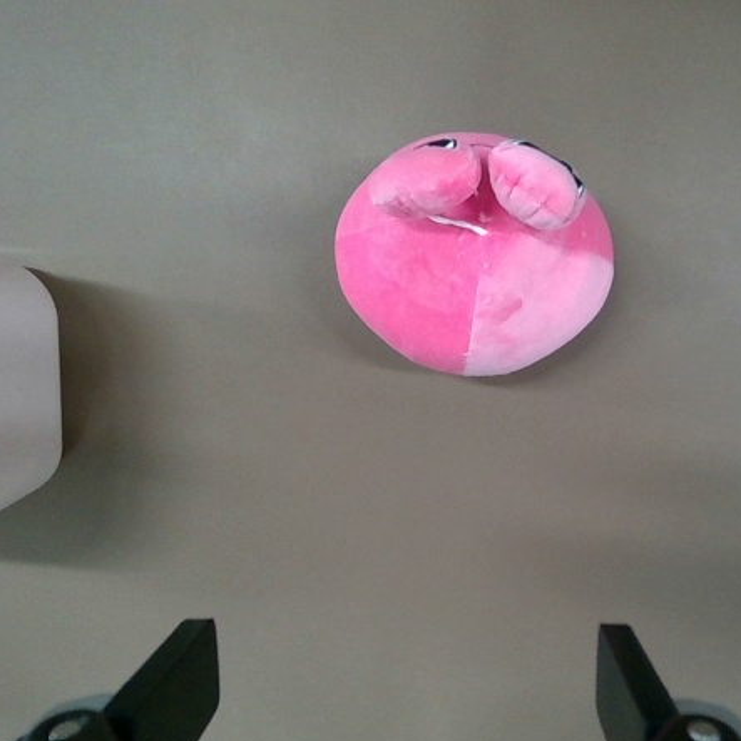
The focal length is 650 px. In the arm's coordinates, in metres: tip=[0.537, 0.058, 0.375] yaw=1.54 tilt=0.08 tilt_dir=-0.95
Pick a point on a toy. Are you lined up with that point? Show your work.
Toy: at (475, 260)
Where the gripper would land: (466, 403)
Error right in the image ≈ 0.012 m
Error up in the image ≈ 0.107 m
Image right, in the arm's axes = (cos(yaw), sin(yaw)) = (cos(1.54), sin(1.54)) = (0.031, 1.000)
Image up, in the arm's axes = (-sin(yaw), cos(yaw)) = (-1.000, 0.031)
Move = error right * image right + error up * image up = 0.012 * (0.031, 1.000) + 0.107 * (-1.000, 0.031) = (-0.107, 0.015) m
Goal = tip + move = (0.537, 0.058) + (-0.107, 0.015) = (0.430, 0.073) m
Distance to move = sqrt((-0.107)^2 + 0.015^2) = 0.108 m
Lined up (within 0.02 m)? 0.108 >= 0.02, so no
